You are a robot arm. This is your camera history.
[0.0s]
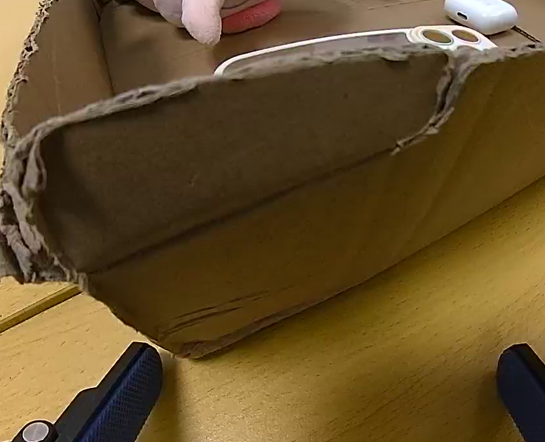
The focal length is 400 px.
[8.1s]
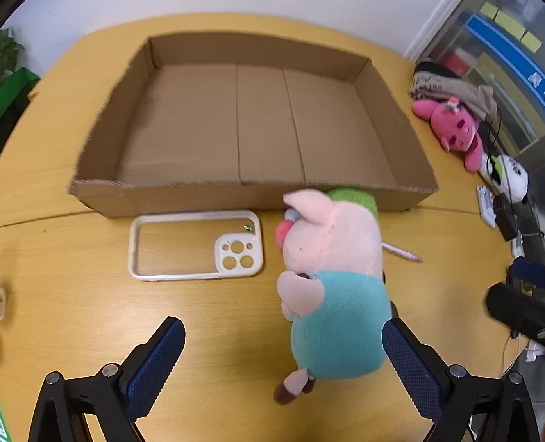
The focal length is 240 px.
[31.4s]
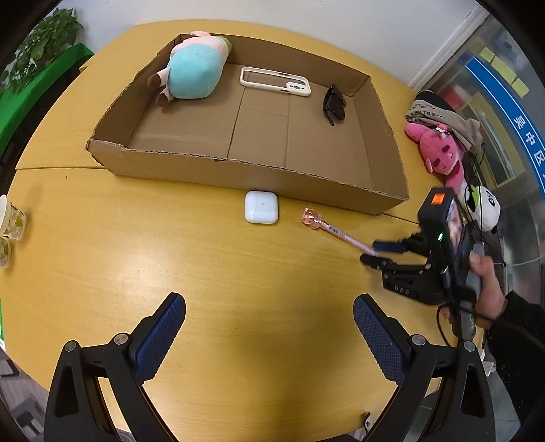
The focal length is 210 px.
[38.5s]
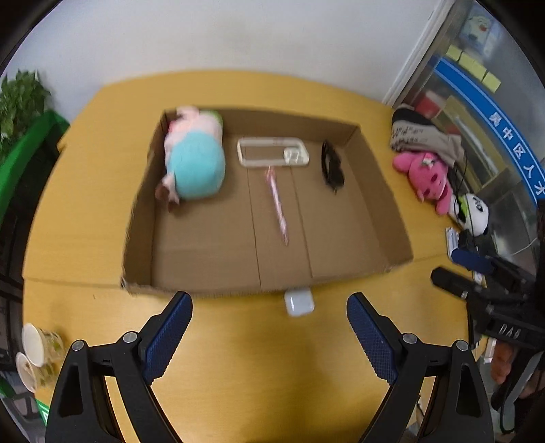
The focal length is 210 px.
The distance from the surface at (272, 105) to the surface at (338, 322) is 567 millimeters.
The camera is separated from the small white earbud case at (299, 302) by 292 millimeters.
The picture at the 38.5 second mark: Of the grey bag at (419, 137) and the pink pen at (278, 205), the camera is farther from the grey bag.
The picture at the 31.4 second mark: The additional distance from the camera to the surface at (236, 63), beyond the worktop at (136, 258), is 137 millimeters.
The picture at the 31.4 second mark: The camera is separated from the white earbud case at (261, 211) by 253 millimeters.
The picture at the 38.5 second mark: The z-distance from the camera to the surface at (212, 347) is 253 millimeters.
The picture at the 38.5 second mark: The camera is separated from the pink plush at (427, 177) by 440 millimeters.
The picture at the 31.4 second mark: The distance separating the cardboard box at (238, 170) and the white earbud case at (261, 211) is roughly 61 millimeters.
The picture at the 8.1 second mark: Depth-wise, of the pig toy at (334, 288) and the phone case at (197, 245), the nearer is the pig toy.
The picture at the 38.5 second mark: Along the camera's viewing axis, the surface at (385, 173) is 506 millimeters out.
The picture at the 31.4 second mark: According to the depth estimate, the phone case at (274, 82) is 355 millimeters from the camera.
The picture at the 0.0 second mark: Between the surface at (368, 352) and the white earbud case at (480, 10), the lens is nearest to the surface at (368, 352).
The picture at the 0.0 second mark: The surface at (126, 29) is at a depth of 261 millimeters.
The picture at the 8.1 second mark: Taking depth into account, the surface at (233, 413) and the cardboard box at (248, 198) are 223 millimeters apart.
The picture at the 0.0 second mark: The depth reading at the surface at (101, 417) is 80 millimeters.
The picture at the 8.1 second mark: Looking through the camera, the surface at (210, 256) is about 247 millimeters away.
